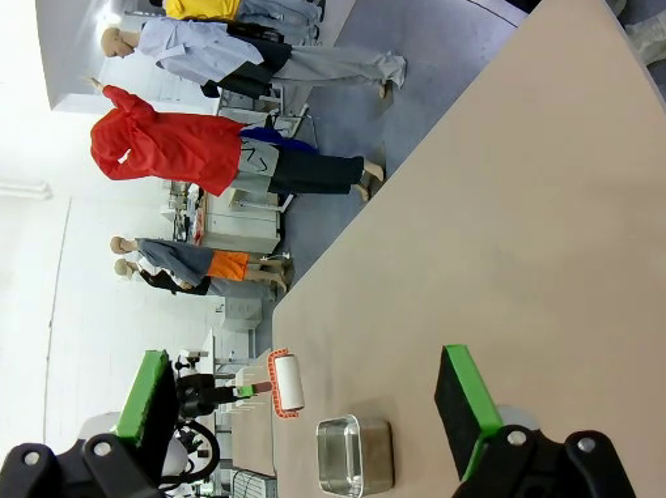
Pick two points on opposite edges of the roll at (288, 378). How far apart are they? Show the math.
Physical size ≈ 10.3 cm
Edge pixels: (285, 356), (293, 409)
Size in the image = sqrt((293 - 285)^2 + (409 - 356)^2) = 54 px
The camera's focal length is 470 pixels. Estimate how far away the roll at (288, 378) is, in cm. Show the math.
Distance = focal length * physical size / size in the image = 470 * 10.3 / 54 = 89.6 cm
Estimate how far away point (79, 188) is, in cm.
477.3
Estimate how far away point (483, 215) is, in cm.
51.6
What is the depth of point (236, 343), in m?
5.279
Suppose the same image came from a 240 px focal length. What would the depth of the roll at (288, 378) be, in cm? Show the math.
Distance = focal length * physical size / size in the image = 240 * 10.3 / 54 = 45.8 cm
